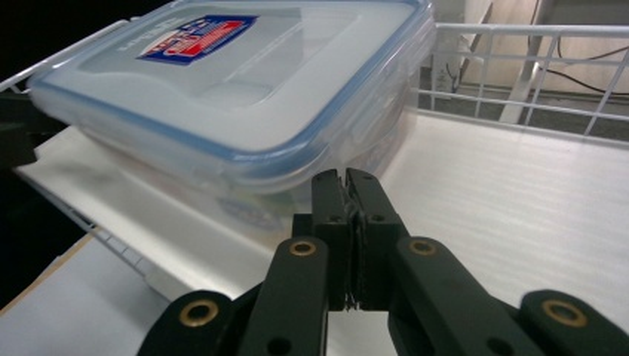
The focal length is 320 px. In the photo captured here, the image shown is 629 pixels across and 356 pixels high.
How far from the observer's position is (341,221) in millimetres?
77

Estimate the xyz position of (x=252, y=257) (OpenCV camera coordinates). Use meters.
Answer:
(-0.029, 0.037, 0.151)

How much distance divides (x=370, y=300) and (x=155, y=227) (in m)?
0.139

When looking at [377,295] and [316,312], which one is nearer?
[316,312]

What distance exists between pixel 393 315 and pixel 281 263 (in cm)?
2.9

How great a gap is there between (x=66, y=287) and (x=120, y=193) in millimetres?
325

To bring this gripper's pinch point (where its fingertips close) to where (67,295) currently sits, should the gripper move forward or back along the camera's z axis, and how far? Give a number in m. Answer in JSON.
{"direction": "forward", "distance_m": 0.295}

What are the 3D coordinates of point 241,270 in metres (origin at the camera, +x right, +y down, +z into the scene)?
(-0.033, 0.042, 0.147)

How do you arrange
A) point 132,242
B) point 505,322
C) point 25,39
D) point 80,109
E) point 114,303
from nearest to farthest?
1. point 505,322
2. point 80,109
3. point 132,242
4. point 114,303
5. point 25,39

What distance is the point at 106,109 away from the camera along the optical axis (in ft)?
0.449

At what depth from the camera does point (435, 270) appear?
63 mm

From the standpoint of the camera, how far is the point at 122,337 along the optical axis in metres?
0.353

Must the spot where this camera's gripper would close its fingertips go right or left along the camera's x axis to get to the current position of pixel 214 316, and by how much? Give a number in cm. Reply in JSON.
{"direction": "left", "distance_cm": 2.6}

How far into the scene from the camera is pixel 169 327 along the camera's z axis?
5.2 centimetres

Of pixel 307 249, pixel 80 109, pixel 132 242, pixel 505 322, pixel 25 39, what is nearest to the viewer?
pixel 505 322

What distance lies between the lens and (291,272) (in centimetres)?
6.3

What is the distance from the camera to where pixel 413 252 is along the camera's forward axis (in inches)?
2.69

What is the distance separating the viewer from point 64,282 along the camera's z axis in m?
0.423

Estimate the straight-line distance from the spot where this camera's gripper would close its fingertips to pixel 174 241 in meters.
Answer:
0.100

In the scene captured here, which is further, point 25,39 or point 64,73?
point 25,39

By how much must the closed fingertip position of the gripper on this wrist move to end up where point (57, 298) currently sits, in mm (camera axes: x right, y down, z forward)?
(-335, 148, 294)

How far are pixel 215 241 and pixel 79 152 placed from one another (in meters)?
0.164

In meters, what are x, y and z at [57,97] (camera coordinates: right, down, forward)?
(-0.126, -0.040, 0.157)

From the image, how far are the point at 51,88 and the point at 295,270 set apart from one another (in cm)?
17.4

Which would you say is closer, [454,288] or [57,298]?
[454,288]

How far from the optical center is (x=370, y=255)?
0.251 feet

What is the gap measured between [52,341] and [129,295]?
9.1cm
